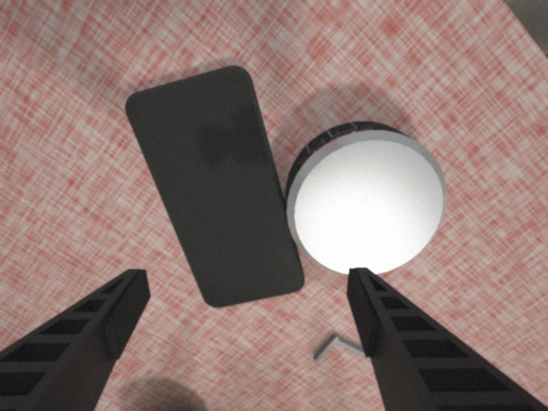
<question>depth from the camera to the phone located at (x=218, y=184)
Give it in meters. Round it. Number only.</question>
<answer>0.20</answer>
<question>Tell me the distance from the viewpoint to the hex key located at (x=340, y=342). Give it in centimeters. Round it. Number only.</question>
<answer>26</answer>
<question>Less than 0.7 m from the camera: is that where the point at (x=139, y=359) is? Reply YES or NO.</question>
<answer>YES.</answer>
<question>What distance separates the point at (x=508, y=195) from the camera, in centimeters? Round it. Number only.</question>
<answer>21</answer>
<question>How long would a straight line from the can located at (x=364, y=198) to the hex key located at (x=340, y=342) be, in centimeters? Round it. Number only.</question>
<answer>13</answer>
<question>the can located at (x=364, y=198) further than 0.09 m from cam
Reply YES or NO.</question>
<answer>YES.</answer>
